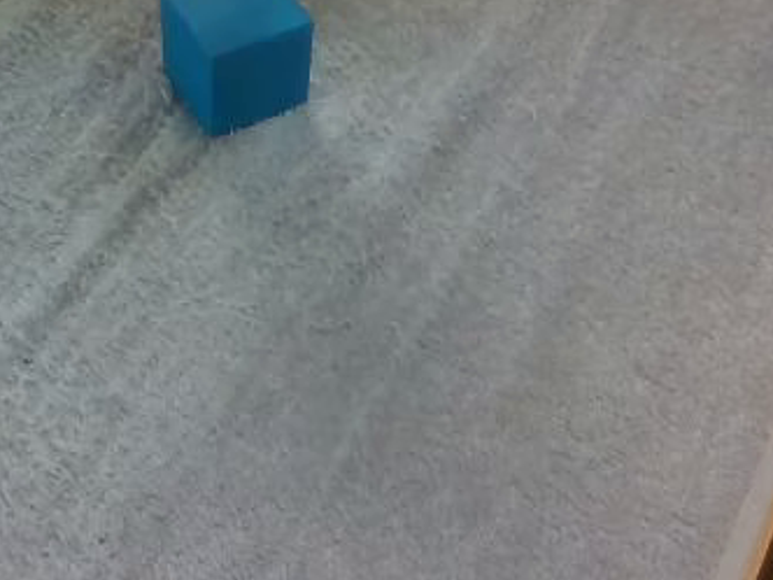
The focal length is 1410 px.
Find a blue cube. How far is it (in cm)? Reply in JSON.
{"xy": [236, 43], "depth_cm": 43.7}
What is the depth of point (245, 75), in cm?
44.4
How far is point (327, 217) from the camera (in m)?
0.43
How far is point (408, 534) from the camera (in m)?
0.37
